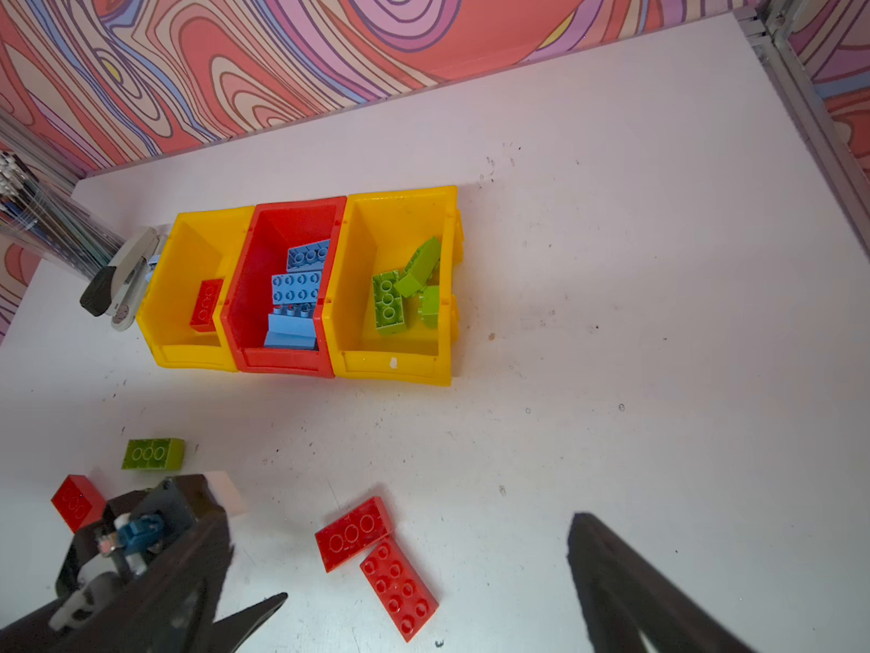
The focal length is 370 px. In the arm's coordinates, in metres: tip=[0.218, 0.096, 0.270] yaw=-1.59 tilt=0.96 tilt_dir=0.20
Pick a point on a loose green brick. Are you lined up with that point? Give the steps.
Loose green brick: at (153, 453)
Spot straight below the gripper: (479, 523)
Gap right in the image ~ -0.355 m
Gap up in the image ~ 0.068 m
Image right, in the arm's axes = (cos(yaw), sin(yaw)) = (cos(-1.59), sin(-1.59)) = (-0.019, -1.000)
Image up, in the arm's axes = (-sin(yaw), cos(yaw)) = (1.000, -0.019)
Move = gap right * image right + gap up * image up = -0.355 * (-0.019, -1.000) + 0.068 * (1.000, -0.019) = (0.075, 0.354) m
Goal = tip + move = (0.218, 0.096) + (0.075, 0.354) = (0.293, 0.450) m
Distance to move = sqrt(0.075**2 + 0.354**2) = 0.362 m
Lined up (within 0.02 m)? 0.362 >= 0.02, so no
